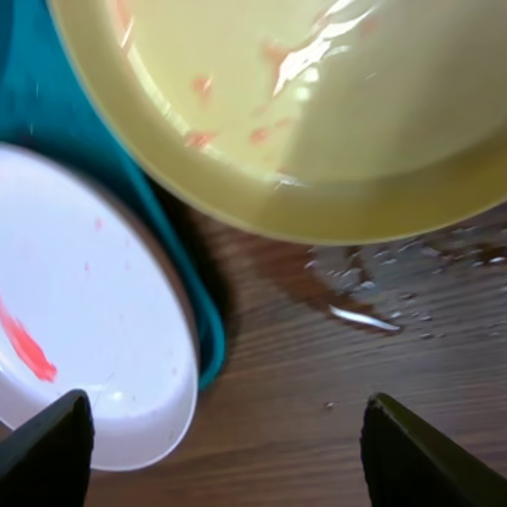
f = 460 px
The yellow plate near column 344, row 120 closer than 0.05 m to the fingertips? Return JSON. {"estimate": false}
